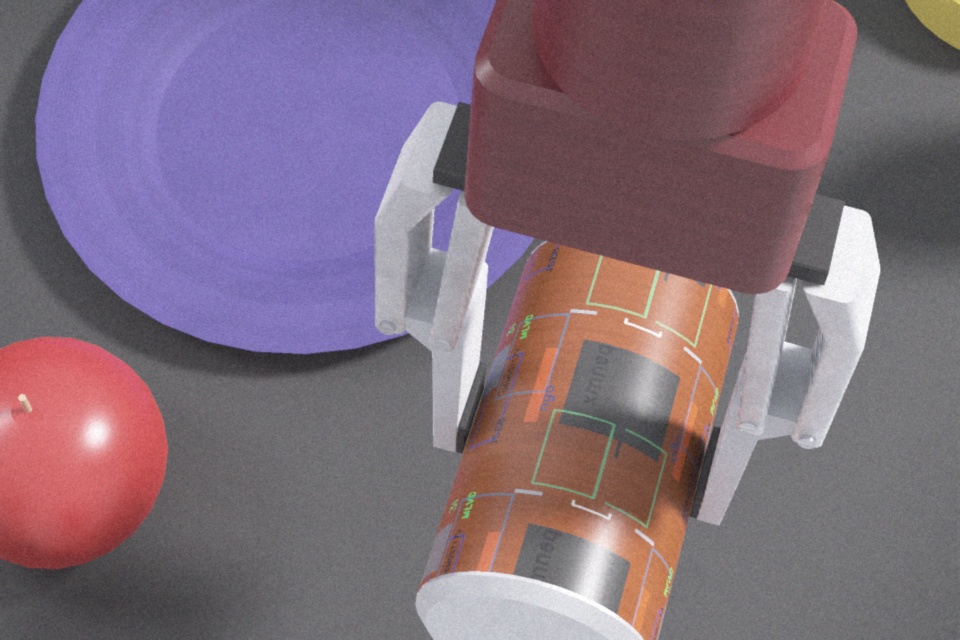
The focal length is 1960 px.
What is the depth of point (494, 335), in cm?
77.6
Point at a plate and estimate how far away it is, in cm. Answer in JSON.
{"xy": [249, 155], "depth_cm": 80.8}
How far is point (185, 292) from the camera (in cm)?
76.9
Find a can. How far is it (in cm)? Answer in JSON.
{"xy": [581, 455], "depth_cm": 52.3}
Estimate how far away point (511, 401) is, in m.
0.541
